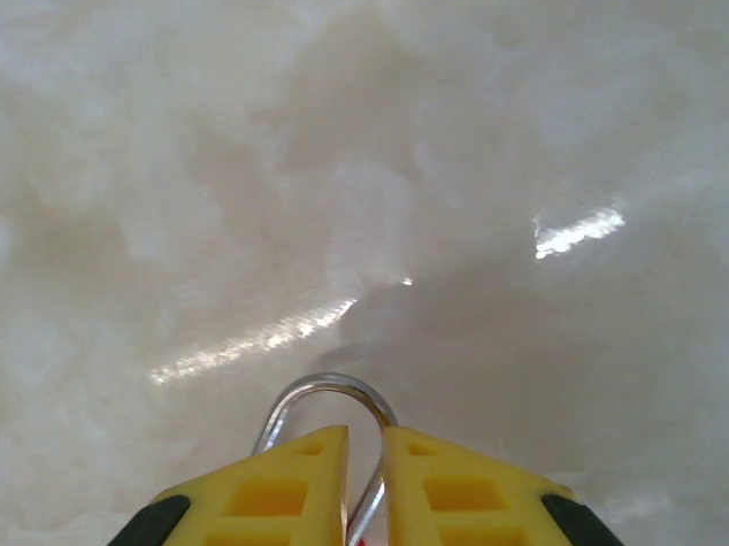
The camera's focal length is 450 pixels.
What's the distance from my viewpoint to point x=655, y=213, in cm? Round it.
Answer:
9 centimetres.
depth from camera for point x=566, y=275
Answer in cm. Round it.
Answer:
9 centimetres.
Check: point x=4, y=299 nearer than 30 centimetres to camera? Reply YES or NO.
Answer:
YES.
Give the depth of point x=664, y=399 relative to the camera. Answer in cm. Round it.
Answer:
9 centimetres.
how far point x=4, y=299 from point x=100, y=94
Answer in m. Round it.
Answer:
0.06 metres.
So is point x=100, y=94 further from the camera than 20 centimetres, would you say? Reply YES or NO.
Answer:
NO.
